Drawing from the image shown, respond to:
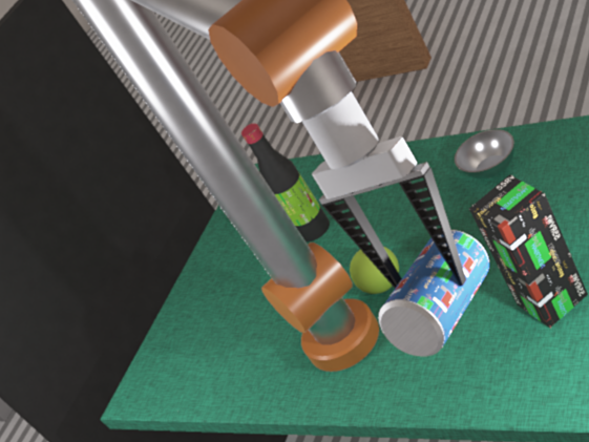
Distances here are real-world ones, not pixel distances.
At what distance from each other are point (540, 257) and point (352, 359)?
324 millimetres

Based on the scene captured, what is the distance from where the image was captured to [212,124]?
3.790ft

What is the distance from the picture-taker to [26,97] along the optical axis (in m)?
1.692

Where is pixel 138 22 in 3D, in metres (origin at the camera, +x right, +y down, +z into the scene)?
(-0.171, -0.218, 1.066)

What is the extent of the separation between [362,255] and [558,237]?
0.334 meters

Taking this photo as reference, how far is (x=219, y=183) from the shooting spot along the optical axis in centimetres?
119.5

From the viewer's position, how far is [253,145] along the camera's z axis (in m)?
1.533

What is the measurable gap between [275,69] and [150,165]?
1177 millimetres

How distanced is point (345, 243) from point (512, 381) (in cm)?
45.2

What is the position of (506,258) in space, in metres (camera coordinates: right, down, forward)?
(0.271, 0.048, 1.210)

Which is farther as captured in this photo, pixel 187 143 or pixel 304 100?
pixel 187 143

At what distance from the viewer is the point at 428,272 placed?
88.7cm

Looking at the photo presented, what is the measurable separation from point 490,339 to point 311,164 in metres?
0.632

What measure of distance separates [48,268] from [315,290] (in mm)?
597

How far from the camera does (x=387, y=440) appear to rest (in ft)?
6.828

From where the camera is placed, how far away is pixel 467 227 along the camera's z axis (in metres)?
1.475

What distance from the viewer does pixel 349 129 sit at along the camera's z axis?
836mm

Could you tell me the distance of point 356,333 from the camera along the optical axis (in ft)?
4.504

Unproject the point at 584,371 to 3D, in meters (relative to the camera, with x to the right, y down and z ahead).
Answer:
(0.362, 0.188, 1.179)
